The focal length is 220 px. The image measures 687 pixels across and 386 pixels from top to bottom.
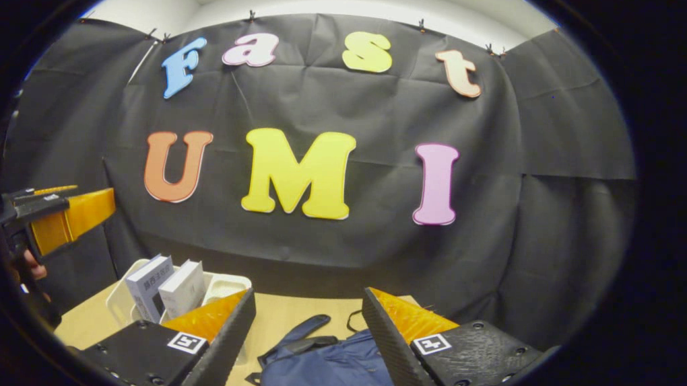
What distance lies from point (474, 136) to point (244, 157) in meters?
0.81

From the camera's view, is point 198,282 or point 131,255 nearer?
point 198,282

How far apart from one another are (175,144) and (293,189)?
504 millimetres

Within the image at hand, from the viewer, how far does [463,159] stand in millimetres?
690

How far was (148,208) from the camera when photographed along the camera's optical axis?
592 millimetres

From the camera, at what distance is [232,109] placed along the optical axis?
653mm

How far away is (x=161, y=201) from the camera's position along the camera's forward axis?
24.02 inches

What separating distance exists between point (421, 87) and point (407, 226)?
536mm

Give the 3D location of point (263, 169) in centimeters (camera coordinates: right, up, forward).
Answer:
(-25.1, 8.8, 66.9)

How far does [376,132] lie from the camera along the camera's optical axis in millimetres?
678

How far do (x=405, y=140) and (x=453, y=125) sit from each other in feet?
0.67

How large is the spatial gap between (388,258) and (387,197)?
0.23 meters

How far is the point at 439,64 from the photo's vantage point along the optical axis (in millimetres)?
647

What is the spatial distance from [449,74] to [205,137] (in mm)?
927

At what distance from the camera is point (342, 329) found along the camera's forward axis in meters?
0.55

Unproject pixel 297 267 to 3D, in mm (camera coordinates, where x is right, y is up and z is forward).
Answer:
(-140, -266, 656)

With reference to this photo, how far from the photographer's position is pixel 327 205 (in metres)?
0.68

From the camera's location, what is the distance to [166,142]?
2.038 ft

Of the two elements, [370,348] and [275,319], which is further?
[275,319]

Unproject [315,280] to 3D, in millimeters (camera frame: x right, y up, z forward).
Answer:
(-83, -325, 672)
